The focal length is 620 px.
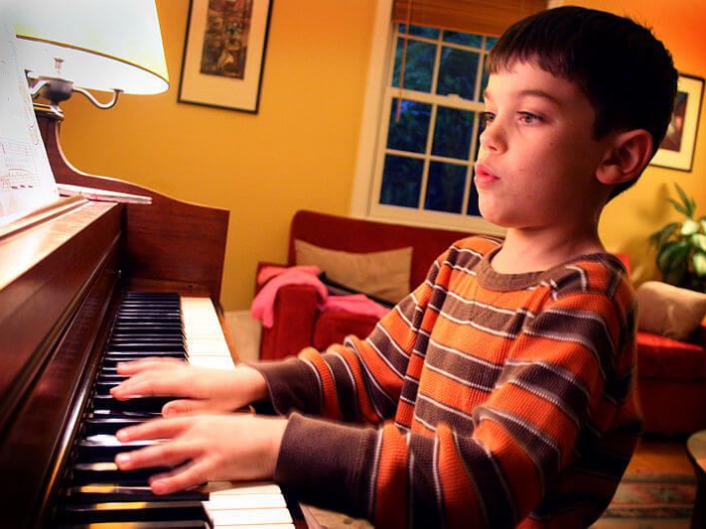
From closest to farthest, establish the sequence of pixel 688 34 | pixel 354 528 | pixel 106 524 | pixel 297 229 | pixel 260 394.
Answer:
1. pixel 106 524
2. pixel 260 394
3. pixel 354 528
4. pixel 297 229
5. pixel 688 34

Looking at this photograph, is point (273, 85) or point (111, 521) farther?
point (273, 85)

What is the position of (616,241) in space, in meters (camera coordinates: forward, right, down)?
(4.83, 2.06, -0.18)

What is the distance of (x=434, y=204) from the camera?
4.67m

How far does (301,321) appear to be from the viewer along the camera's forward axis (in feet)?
9.93

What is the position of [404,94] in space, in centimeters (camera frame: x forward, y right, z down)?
(442, 37, -121)

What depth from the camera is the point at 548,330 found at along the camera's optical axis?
70 cm

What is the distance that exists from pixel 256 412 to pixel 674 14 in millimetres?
5236

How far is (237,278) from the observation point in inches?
166

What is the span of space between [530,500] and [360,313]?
8.23ft

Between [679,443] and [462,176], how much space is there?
90.6 inches

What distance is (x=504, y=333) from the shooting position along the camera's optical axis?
81cm

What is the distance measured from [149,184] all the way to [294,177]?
0.94 metres

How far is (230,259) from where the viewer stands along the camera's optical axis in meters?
4.22

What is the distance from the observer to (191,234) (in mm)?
1614

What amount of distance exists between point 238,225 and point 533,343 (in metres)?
3.63

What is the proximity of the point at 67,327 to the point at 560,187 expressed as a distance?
0.64m

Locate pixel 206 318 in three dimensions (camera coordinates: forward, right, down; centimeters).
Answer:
(131, -31, 11)

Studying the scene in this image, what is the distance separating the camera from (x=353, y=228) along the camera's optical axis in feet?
13.1

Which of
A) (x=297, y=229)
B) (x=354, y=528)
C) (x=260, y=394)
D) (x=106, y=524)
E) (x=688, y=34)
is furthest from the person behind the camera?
(x=688, y=34)

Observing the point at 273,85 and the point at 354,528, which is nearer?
the point at 354,528

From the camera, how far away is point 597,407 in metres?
0.73

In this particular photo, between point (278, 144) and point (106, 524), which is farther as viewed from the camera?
point (278, 144)
